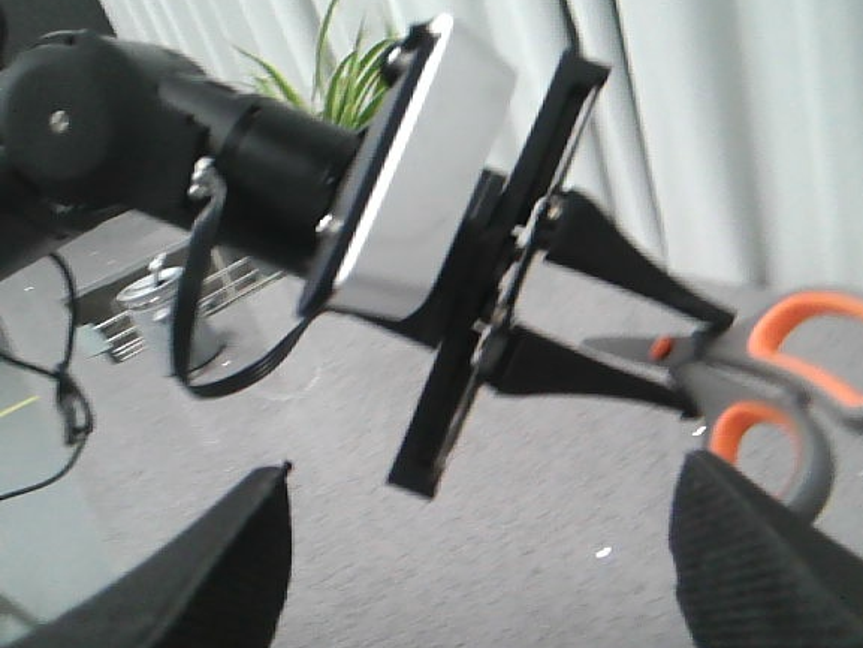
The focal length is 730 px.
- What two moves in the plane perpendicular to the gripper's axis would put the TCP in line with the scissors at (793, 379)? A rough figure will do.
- Right by 10 cm, down by 3 cm
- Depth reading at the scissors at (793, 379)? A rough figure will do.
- ~23 cm
